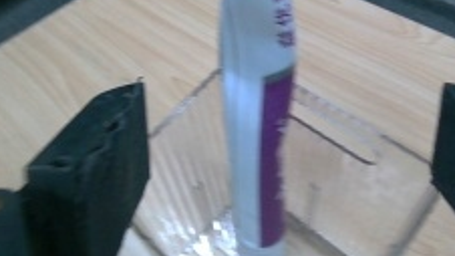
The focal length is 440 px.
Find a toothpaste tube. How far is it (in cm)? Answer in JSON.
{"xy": [256, 17], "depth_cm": 17.0}
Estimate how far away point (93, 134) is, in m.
0.076
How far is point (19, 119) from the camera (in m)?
0.342
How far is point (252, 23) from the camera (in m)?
0.173
